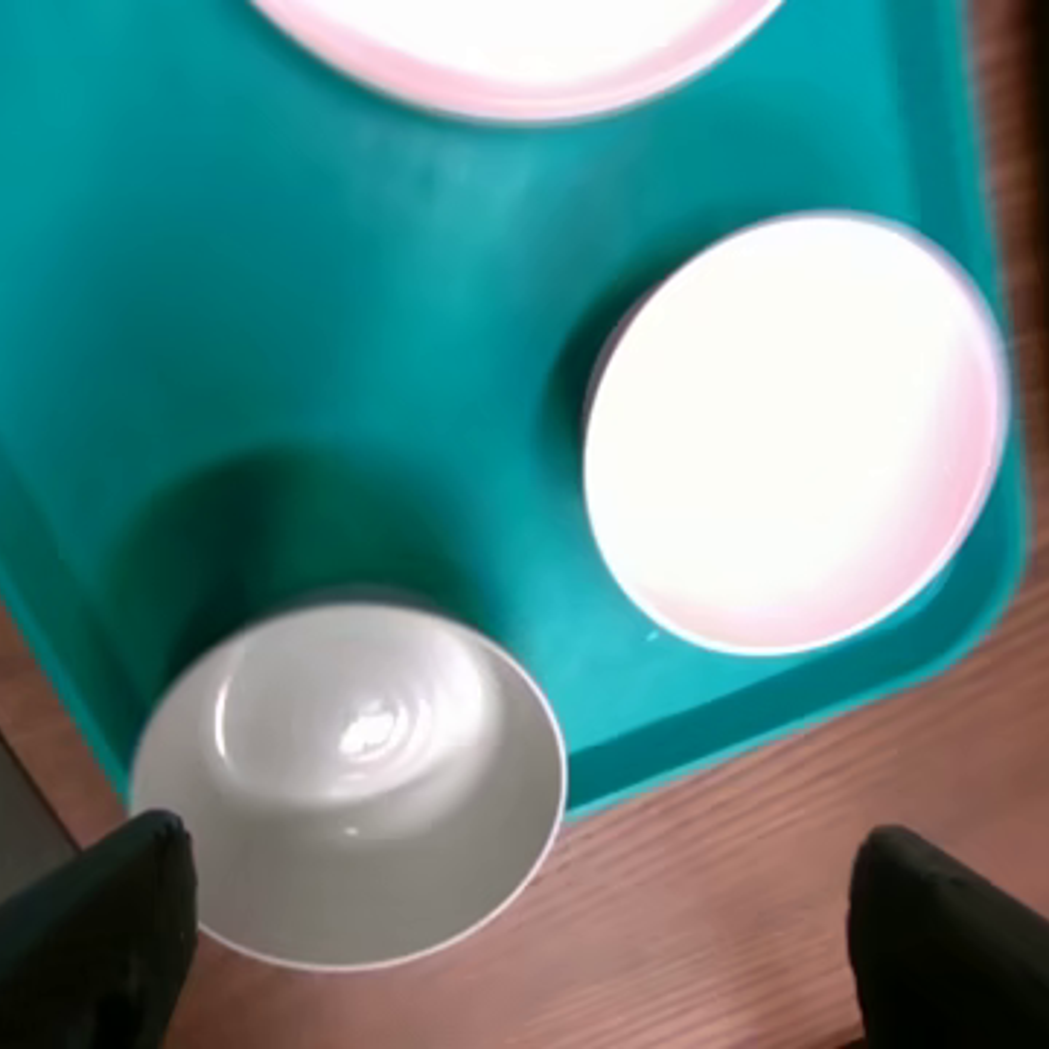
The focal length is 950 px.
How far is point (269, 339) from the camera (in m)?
0.266
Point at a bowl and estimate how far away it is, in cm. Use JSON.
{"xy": [354, 744], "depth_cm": 30.8}
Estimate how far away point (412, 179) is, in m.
0.259
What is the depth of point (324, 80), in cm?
24.8
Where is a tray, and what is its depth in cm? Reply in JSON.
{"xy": [228, 295], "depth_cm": 26.1}
